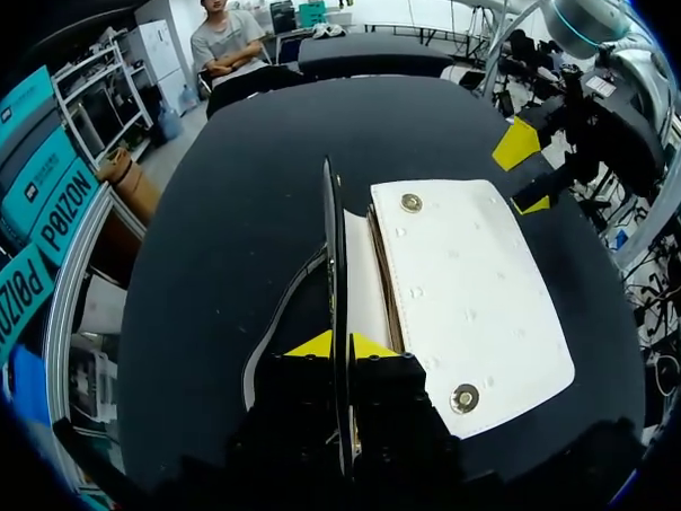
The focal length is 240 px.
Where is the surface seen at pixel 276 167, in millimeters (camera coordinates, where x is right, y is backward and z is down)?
(-93, -324, -128)

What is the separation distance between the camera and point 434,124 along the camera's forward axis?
358mm

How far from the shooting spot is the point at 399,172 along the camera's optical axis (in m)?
0.292

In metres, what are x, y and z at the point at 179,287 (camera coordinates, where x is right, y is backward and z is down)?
(-0.188, -0.232, 0.038)

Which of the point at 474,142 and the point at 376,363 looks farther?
the point at 474,142

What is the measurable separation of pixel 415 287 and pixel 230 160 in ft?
1.192

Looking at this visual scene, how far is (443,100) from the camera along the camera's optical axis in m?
0.421

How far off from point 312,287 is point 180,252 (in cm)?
18.8

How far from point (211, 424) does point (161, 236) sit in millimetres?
267

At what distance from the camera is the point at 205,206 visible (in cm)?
29.8

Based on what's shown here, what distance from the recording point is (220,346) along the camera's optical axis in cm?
19.4

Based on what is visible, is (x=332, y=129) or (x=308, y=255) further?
(x=332, y=129)

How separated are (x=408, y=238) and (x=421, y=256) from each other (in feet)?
0.055

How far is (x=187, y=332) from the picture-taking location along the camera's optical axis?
0.202 m

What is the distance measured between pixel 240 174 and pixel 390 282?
29.1 cm

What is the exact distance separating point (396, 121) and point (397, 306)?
0.359 metres

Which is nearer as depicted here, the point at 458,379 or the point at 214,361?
the point at 458,379

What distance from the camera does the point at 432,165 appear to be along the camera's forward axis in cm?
29.6

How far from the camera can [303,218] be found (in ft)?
0.870

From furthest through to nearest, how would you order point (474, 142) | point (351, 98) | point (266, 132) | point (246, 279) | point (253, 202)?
point (351, 98) → point (266, 132) → point (474, 142) → point (253, 202) → point (246, 279)

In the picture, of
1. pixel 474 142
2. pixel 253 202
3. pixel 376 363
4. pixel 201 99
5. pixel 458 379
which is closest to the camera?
pixel 376 363

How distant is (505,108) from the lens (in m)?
1.264

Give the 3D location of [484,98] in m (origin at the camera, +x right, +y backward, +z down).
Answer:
(1.197, -1.397, -1.295)
